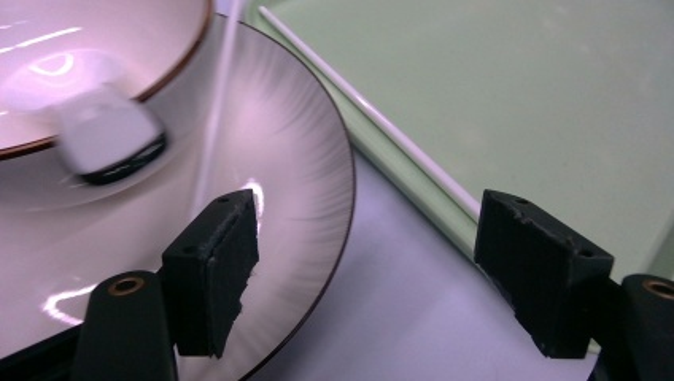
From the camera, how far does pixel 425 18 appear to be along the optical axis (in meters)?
0.243

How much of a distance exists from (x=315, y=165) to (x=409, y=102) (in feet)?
0.271

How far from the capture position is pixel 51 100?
0.138 metres

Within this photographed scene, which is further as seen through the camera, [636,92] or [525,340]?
[636,92]

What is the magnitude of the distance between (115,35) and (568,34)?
0.975ft

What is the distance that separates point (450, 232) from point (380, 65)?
0.372 ft

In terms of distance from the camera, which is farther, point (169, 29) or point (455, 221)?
point (455, 221)

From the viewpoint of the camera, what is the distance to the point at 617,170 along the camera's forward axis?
0.203 m

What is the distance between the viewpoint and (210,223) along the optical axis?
0.249ft

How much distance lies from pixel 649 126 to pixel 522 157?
0.346 ft

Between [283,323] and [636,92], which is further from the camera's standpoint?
[636,92]

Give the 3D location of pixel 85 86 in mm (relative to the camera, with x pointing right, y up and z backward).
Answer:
(-106, 44, -144)

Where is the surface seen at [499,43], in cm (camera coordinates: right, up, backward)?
(11.5, 10.4, -24.2)

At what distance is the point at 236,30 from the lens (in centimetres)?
17.0

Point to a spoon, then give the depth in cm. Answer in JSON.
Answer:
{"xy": [107, 138], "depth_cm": 6.5}

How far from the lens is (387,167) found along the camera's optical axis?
174 millimetres

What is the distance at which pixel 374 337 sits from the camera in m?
0.145

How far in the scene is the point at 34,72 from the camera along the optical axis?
0.139 m
